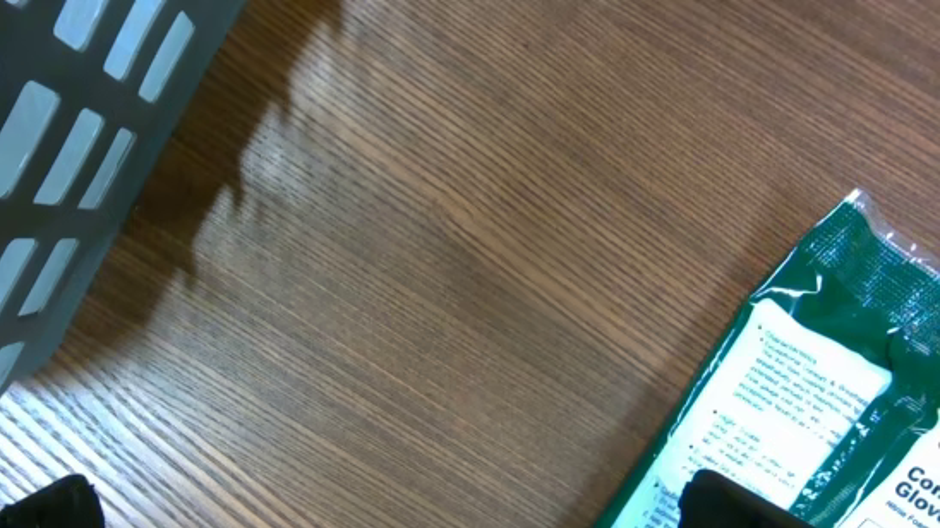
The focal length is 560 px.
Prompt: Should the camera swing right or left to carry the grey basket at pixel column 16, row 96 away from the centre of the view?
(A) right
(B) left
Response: A

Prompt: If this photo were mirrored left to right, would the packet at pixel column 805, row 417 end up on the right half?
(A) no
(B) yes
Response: A

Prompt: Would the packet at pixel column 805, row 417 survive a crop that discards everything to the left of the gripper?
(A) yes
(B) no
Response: A

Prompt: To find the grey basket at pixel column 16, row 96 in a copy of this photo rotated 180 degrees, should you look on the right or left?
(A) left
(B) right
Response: B

